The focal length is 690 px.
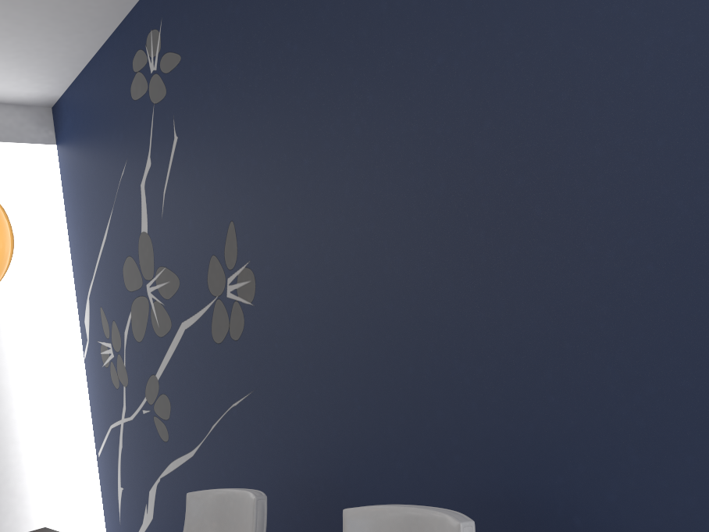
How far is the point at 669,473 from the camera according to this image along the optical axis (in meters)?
1.82

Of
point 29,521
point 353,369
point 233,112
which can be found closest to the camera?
point 353,369

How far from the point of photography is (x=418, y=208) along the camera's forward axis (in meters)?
2.45

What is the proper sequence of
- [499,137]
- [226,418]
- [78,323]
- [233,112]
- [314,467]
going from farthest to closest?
1. [78,323]
2. [226,418]
3. [233,112]
4. [314,467]
5. [499,137]

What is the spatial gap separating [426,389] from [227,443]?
1.51 meters

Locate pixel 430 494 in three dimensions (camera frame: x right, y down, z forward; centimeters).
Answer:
(27, 82, 248)

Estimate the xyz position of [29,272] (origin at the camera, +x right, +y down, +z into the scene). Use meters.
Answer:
(-2.50, 0.05, 5.28)

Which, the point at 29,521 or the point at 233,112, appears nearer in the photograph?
the point at 233,112

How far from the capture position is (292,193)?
3016mm

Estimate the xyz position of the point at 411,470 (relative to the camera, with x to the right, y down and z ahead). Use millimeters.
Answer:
(211, 754, 2546)

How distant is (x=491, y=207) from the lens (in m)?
2.21

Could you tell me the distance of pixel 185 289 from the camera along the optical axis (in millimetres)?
3824

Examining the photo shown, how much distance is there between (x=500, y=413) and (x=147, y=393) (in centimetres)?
274

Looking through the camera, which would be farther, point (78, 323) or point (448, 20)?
point (78, 323)

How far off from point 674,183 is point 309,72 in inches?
63.1

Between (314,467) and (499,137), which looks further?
(314,467)

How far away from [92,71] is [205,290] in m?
2.02

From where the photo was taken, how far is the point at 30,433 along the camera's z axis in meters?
5.06

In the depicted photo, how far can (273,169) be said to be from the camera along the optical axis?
3.11 m

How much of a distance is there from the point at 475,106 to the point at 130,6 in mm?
2746

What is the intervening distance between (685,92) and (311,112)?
1.53 meters

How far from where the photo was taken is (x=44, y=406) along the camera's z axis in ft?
16.9

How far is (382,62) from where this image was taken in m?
2.55
